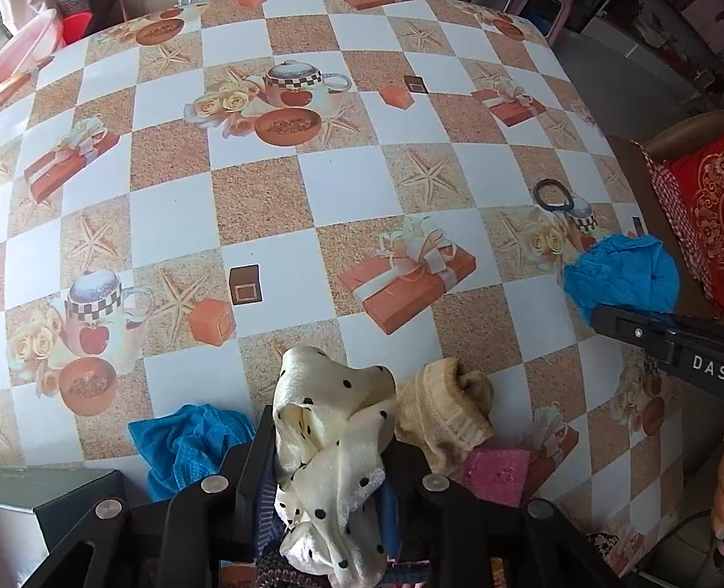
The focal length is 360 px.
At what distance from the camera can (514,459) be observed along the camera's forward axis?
20.9cm

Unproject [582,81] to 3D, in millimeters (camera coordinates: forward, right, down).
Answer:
(387, 338, -324)

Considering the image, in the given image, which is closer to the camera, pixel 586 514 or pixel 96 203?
pixel 96 203

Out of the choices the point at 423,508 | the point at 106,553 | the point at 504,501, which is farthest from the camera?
the point at 504,501

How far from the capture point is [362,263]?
0.24m

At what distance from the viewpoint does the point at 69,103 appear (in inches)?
8.65

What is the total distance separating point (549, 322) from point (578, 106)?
313 mm

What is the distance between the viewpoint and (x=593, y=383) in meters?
0.26

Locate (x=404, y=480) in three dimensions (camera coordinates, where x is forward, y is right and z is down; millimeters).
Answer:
(79, 12, 46)

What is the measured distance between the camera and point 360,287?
23.6cm

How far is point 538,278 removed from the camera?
0.27 m

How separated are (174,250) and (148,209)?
0.137 feet

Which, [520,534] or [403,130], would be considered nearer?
[520,534]

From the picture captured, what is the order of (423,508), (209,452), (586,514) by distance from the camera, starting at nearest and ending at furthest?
1. (423,508)
2. (209,452)
3. (586,514)

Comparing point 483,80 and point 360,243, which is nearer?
point 360,243

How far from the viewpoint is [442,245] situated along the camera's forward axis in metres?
0.26

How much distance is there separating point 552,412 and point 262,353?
0.23 metres

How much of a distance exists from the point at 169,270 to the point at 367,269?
0.440 feet

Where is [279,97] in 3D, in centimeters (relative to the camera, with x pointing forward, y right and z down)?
(26.1, -6.4, -16.7)

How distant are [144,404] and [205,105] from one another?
0.24m

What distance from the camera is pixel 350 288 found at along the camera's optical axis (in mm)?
235

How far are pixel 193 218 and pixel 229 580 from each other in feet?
0.84

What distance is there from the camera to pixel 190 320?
208mm
